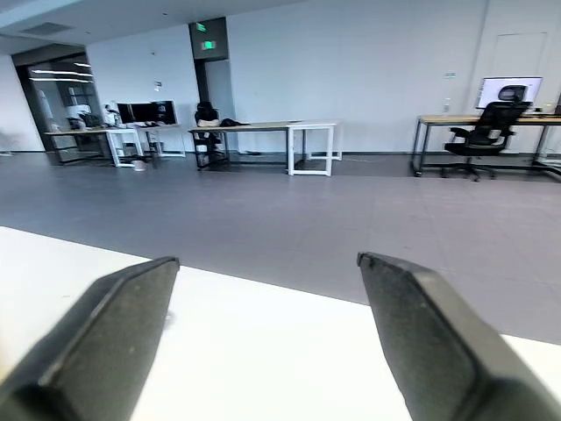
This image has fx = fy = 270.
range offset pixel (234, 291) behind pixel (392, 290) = 0.32 meters
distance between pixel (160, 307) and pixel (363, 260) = 0.07 meters
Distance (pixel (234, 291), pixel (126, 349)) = 0.34 meters
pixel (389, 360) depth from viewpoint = 0.08 meters
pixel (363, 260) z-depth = 0.10 meters
